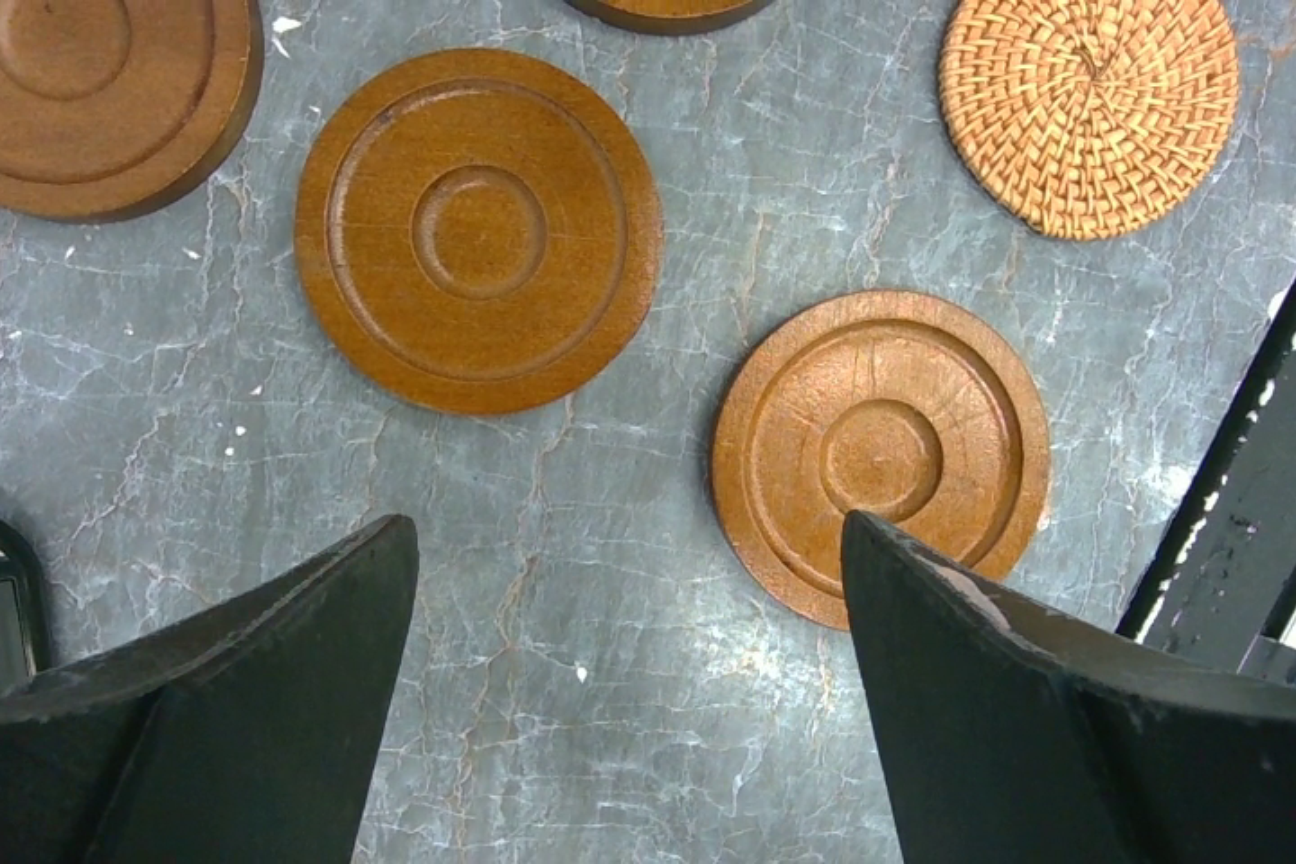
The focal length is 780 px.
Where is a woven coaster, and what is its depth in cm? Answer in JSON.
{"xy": [1086, 81], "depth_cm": 24.7}
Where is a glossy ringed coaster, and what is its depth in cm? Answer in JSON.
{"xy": [879, 418], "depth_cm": 25.0}
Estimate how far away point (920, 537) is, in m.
0.251
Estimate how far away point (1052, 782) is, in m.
0.076
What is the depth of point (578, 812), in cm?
25.7
